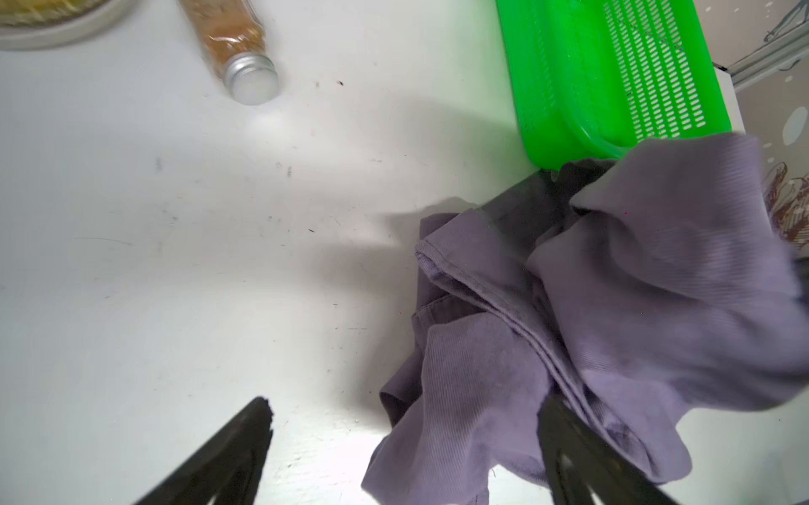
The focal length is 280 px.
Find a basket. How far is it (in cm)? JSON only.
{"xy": [611, 67], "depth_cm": 43.9}
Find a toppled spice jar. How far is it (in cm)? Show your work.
Pixel: (229, 28)
Opposite edges: (208, 57), (264, 30)
Apparent size = √((264 - 208)² + (57 - 30)²) = 62 px
Physical size ≈ 4.9 cm
Distance = focal length × physical size / apparent size = 280 × 4.9 / 62 = 22.1 cm
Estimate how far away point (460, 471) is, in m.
0.139
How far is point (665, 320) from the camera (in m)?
0.140
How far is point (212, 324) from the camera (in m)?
0.218
